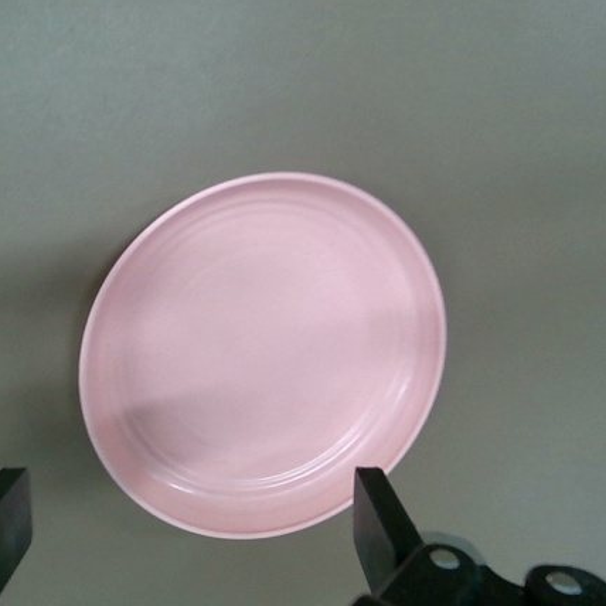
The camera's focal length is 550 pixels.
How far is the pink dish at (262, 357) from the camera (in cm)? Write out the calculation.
True span ≈ 19.6 cm
Edges: (117, 480), (407, 227)
Span in the image = √((407 - 117)² + (480 - 227)²) = 385 px
Depth = focal length × true span / span in the image = 550 × 19.6 / 385 = 28.0 cm
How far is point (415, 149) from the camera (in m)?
0.30
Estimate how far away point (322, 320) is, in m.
0.31
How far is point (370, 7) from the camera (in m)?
0.28
